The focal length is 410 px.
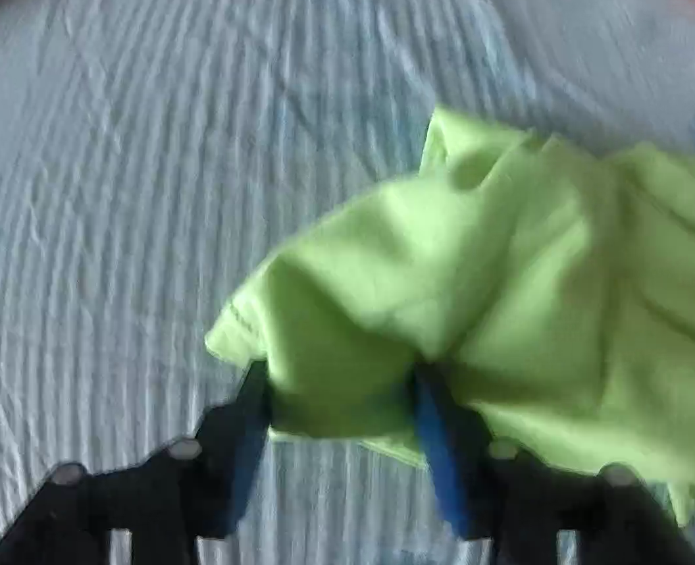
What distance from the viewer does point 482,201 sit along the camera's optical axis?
110 mm

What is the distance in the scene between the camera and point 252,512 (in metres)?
0.120

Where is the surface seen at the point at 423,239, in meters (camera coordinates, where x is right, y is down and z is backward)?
(0.022, -0.012, -0.113)

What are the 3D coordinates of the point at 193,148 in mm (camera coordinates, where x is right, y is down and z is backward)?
(-60, -52, -144)

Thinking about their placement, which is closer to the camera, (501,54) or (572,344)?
(572,344)

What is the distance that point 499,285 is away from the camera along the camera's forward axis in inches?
4.57

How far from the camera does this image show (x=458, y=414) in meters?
0.092

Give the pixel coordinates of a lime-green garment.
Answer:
(571, 299)

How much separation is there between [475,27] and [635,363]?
6.81 inches

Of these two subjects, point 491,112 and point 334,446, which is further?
point 491,112

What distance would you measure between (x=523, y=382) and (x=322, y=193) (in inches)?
3.73

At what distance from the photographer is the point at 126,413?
123 mm

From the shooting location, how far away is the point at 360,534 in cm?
12.0

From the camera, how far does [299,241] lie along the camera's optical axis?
0.392 ft

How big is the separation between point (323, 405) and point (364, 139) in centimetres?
10.0

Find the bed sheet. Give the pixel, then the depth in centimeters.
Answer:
(110,194), 13.7 centimeters

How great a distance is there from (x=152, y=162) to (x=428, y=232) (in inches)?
4.29

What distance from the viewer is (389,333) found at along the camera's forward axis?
0.115m

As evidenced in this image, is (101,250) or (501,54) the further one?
(501,54)
